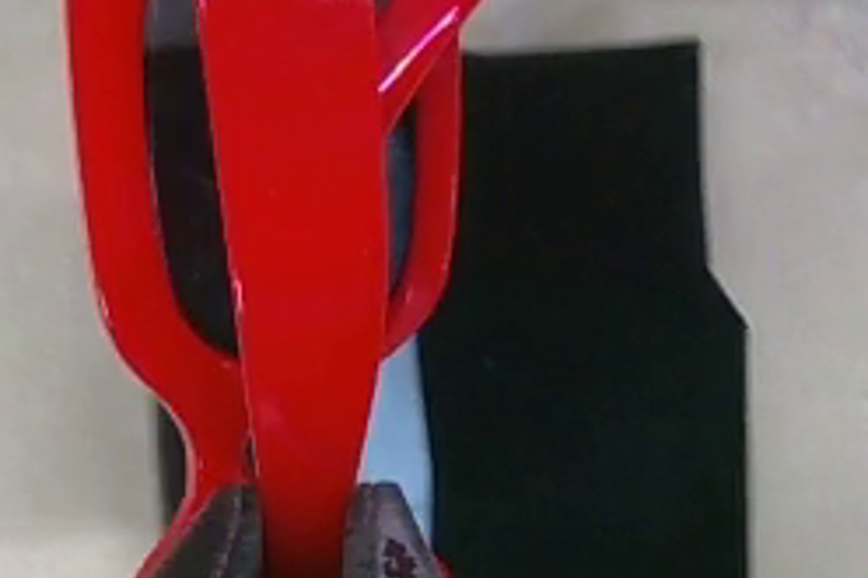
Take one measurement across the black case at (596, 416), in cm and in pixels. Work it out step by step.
True size ≈ 6.0 cm
Opposite edges: (429, 420), (744, 414)
Apparent size = √((744 − 429)² + (420 − 414)²) = 315 px
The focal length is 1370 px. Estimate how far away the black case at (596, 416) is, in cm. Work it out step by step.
Depth = focal length × true size / apparent size = 1370 × 6.0 / 315 = 26.1 cm
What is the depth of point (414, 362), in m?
0.26
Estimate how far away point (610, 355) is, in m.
0.26
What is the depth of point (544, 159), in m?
0.27
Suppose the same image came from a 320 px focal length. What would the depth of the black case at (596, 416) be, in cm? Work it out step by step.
Depth = focal length × true size / apparent size = 320 × 6.0 / 315 = 6.1 cm
